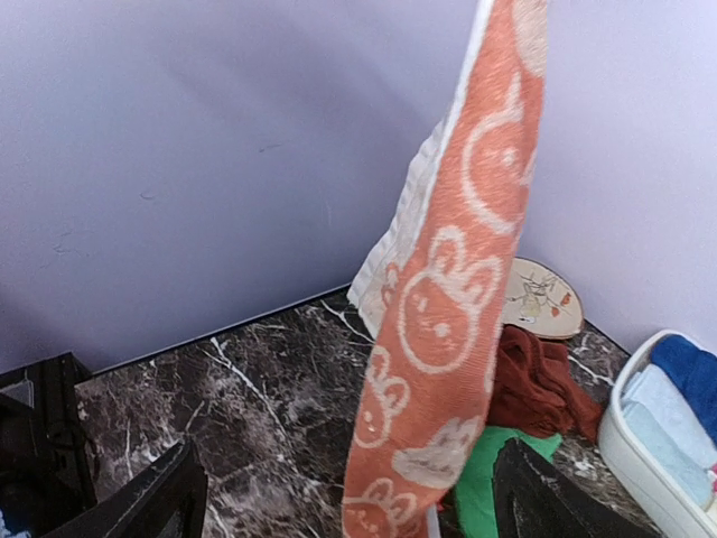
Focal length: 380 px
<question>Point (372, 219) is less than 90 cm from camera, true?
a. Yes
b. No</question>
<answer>a. Yes</answer>
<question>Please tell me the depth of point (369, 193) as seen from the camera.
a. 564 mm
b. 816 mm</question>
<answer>a. 564 mm</answer>
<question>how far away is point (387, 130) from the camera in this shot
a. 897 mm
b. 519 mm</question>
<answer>b. 519 mm</answer>
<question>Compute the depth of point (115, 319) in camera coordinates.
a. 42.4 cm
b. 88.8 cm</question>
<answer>a. 42.4 cm</answer>
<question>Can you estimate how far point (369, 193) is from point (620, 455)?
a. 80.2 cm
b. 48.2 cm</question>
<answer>b. 48.2 cm</answer>
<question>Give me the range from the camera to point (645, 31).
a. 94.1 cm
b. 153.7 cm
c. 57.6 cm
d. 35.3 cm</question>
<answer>d. 35.3 cm</answer>
